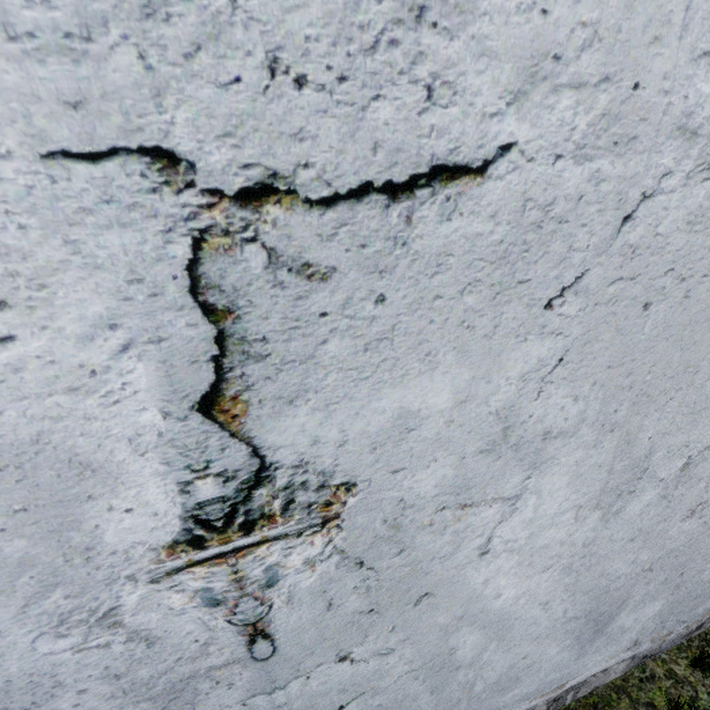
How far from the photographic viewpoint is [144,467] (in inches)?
56.7

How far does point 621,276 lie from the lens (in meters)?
1.68

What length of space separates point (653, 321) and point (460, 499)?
121 cm

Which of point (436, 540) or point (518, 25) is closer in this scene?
point (518, 25)

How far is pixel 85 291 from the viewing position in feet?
3.77

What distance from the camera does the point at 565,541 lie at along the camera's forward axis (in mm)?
2596

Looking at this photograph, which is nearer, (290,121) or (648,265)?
(290,121)

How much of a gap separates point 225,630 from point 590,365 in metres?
2.03

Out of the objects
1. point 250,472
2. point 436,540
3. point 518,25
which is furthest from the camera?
point 436,540

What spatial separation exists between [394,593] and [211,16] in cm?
242

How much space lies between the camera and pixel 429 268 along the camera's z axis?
4.61ft

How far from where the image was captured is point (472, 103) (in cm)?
120

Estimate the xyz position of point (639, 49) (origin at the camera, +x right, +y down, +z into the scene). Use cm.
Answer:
(86, -92, 126)

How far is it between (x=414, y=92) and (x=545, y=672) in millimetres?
4528

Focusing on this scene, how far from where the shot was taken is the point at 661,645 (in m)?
4.44

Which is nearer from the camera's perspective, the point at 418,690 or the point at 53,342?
the point at 53,342

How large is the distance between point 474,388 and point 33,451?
1471 mm

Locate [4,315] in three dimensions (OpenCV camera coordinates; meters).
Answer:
(-0.85, -0.09, 1.12)

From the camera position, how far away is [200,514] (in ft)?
5.26

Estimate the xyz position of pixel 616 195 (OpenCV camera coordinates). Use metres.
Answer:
(0.93, -0.57, 1.49)

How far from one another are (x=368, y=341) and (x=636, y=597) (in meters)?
3.73

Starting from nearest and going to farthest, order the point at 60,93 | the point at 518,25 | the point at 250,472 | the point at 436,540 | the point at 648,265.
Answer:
1. the point at 60,93
2. the point at 518,25
3. the point at 250,472
4. the point at 648,265
5. the point at 436,540

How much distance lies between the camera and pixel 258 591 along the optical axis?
1907 mm
